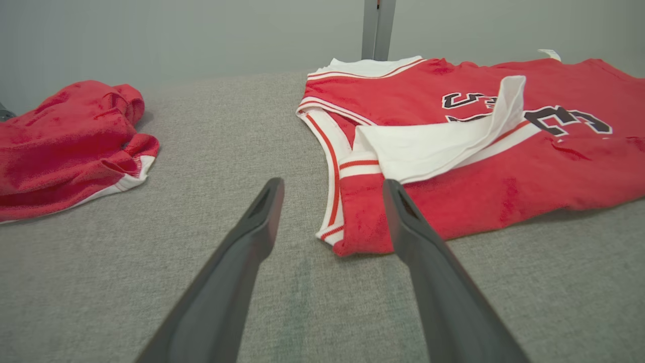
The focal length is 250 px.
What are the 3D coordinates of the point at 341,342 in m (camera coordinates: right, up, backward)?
(0.009, -0.081, -0.117)

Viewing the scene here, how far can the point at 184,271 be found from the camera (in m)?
0.142

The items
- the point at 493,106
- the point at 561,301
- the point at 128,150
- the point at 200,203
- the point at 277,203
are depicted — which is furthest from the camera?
the point at 493,106

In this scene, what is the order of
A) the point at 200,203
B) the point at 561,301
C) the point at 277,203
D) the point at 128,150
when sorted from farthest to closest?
the point at 128,150, the point at 200,203, the point at 561,301, the point at 277,203

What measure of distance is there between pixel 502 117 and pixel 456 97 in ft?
0.328

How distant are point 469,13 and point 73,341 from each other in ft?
2.832

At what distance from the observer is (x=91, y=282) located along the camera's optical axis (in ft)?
0.457

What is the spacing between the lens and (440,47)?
26.00 inches

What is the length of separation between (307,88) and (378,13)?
1.482 feet

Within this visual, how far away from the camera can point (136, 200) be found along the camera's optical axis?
0.180m

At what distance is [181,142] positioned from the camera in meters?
0.227

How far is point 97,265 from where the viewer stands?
0.146m

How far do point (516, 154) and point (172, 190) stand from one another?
9.92 inches

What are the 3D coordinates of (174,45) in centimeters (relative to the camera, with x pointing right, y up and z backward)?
(-34.9, 30.4, -56.6)

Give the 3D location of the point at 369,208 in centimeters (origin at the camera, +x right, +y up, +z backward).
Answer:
(2.7, -2.0, -14.3)

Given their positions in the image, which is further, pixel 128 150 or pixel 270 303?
pixel 128 150

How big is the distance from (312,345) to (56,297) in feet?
0.499

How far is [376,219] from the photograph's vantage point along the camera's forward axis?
139mm

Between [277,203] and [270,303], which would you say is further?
[270,303]

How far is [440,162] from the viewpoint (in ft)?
0.511

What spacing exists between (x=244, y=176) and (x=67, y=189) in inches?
5.10

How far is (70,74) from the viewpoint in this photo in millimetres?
568

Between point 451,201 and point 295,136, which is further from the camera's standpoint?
point 295,136
